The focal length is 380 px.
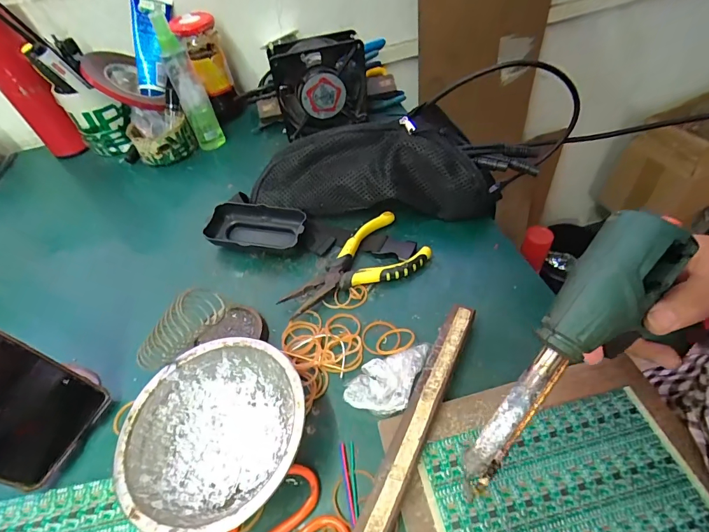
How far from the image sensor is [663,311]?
0.706 ft

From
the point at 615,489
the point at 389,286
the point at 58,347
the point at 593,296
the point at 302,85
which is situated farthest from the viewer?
the point at 58,347

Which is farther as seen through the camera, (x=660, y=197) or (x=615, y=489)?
(x=660, y=197)

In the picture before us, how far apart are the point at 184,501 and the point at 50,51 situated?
0.516m

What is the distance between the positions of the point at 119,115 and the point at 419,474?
58.3cm

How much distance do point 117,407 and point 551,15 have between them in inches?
33.72

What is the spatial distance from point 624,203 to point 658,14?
0.419 metres

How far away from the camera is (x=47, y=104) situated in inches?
19.85

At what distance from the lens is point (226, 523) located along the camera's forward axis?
0.217 meters

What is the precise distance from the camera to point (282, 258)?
0.401 metres

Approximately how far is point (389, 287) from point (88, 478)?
284 mm

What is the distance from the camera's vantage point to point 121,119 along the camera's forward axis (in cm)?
53.2

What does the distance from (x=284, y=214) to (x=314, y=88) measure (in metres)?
0.183

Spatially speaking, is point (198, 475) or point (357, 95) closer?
point (198, 475)

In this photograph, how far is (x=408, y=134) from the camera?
384mm

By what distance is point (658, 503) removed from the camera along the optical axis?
231mm

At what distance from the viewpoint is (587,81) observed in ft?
2.848

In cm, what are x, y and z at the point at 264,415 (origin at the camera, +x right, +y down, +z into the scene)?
(-7.0, 11.6, 29.3)

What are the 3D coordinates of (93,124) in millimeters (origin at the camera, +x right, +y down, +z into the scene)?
(-362, -197, 523)

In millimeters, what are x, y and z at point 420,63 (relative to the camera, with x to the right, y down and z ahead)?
(123, -378, 701)

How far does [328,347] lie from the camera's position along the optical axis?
0.326 meters

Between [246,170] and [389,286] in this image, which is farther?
[246,170]

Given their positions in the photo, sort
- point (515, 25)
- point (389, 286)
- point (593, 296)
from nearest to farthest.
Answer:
point (593, 296) → point (389, 286) → point (515, 25)
